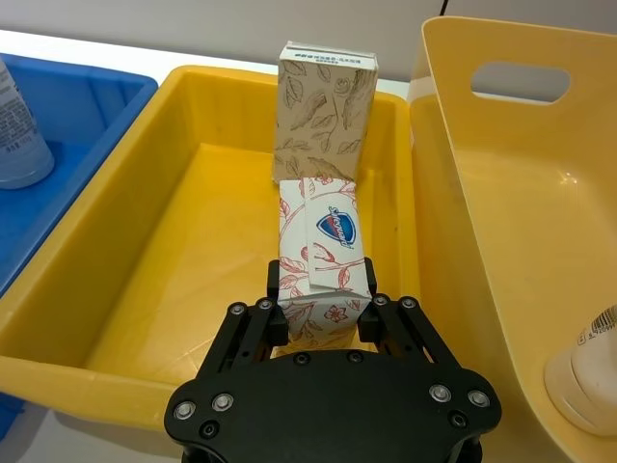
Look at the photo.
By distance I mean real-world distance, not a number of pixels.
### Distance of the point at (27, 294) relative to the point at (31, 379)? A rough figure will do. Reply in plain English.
A straight line from the point at (31, 379) to the point at (27, 294) would be 4 cm long.

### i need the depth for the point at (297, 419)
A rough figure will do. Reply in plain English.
The camera is separated from the point at (297, 419) by 10 cm.

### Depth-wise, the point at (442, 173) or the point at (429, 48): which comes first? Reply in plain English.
Between the point at (442, 173) and the point at (429, 48), the one more in the foreground is the point at (442, 173).

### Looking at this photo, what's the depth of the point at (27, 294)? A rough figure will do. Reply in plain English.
Looking through the camera, the point at (27, 294) is about 16 cm away.

